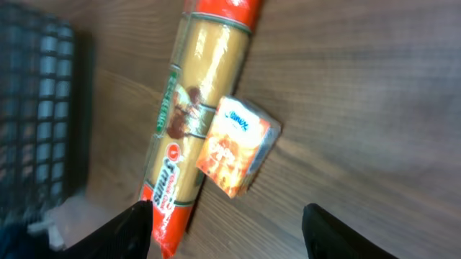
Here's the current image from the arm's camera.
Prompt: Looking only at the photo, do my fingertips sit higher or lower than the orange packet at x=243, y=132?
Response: The fingertips are lower in the photo.

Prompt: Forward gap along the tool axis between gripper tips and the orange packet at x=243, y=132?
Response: Approx. 9.7 centimetres.

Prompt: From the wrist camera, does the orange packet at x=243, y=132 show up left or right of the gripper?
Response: My answer: right.

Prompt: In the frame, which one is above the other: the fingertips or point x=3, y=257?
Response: In the frame, the fingertips are above point x=3, y=257.

